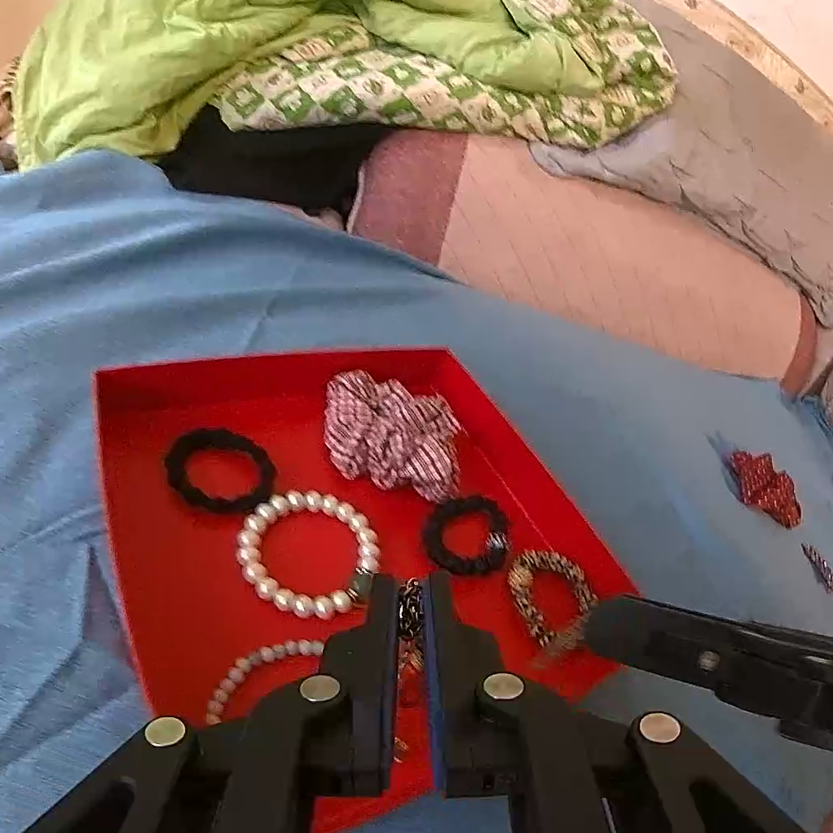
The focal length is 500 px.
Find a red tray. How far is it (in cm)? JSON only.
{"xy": [195, 618], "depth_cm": 19.2}
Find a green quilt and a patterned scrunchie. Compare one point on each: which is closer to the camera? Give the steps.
Green quilt: pixel (512, 40), depth ≈ 41.8 cm
Patterned scrunchie: pixel (385, 434), depth ≈ 27.1 cm
Comparison: 27.1 < 41.8
Answer: patterned scrunchie
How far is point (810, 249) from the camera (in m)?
0.575
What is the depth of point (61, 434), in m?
0.227
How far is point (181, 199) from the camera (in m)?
0.420
